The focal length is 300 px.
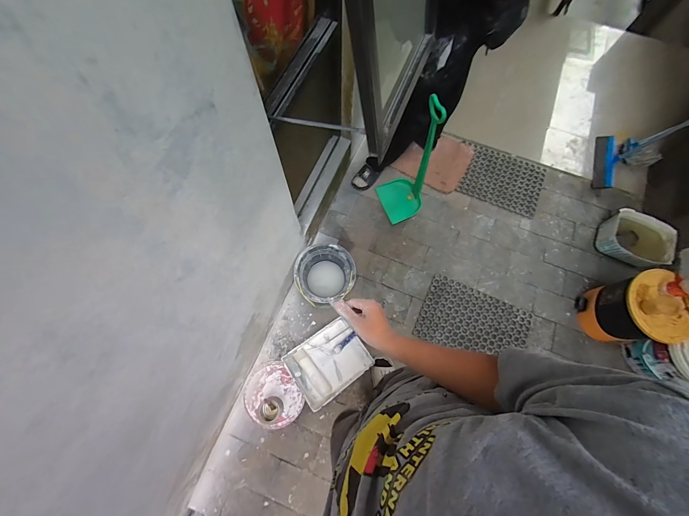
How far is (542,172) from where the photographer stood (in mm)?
1793

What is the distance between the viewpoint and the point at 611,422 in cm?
17.4

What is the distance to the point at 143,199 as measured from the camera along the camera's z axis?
458mm

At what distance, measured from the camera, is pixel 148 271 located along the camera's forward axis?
0.52m

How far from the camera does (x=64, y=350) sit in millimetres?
422

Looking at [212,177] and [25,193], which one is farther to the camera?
[212,177]

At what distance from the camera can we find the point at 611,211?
5.321 ft

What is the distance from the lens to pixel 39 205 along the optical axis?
0.32 metres

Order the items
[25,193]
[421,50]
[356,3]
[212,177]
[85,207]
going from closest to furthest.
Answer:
1. [25,193]
2. [85,207]
3. [356,3]
4. [212,177]
5. [421,50]

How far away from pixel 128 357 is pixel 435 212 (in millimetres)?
1538

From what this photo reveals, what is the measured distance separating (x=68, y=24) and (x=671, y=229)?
7.240 feet

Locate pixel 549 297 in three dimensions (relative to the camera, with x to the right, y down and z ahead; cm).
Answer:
(106.5, 20.7, 153.6)

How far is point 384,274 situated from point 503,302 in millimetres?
622

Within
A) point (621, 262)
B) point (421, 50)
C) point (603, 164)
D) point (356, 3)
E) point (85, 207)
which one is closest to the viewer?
point (85, 207)

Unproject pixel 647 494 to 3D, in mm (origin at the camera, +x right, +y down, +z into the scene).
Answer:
(150, 117, 147)

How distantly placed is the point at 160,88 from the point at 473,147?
5.937 ft

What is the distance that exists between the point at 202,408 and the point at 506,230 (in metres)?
1.67

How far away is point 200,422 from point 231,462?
1.301ft

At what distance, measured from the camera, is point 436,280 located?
1551 millimetres

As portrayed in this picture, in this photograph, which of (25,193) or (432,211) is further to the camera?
(432,211)

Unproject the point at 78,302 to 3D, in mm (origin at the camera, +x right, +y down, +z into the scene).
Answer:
(-374, 63, 416)

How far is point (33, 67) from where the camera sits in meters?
0.28

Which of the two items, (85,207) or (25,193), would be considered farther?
(85,207)
